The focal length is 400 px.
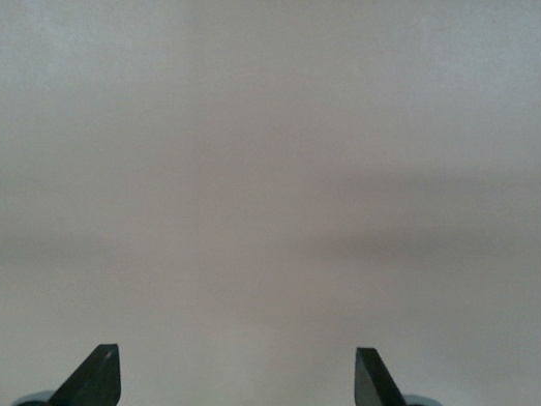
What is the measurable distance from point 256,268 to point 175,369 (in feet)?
0.717

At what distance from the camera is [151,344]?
620 mm

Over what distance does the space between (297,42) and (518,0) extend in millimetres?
284

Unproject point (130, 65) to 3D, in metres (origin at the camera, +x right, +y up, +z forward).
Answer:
(-0.177, 0.174, 0.507)

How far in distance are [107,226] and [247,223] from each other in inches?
7.83

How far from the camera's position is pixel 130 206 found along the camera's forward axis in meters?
0.557

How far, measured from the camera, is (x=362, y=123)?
1.779 ft

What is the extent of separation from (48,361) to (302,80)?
22.62 inches

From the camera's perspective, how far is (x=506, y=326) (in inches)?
25.28

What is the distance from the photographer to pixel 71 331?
1.988ft

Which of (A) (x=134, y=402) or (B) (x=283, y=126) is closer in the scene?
(B) (x=283, y=126)

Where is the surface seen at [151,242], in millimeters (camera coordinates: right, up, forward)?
(-171, -57, 573)

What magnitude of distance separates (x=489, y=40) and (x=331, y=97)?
21.6 centimetres

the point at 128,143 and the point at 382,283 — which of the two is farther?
the point at 382,283

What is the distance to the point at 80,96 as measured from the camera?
513 millimetres

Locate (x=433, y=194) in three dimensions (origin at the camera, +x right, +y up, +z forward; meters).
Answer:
(0.234, 0.012, 0.574)

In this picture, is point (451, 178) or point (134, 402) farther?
point (134, 402)

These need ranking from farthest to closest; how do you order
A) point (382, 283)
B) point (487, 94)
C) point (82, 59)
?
point (382, 283) → point (487, 94) → point (82, 59)

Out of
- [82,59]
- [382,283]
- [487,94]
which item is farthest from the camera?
[382,283]

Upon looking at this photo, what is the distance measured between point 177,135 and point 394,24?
1.029 feet

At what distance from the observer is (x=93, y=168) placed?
1.770 feet

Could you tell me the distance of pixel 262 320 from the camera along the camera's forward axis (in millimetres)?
617

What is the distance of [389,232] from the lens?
58.7 centimetres
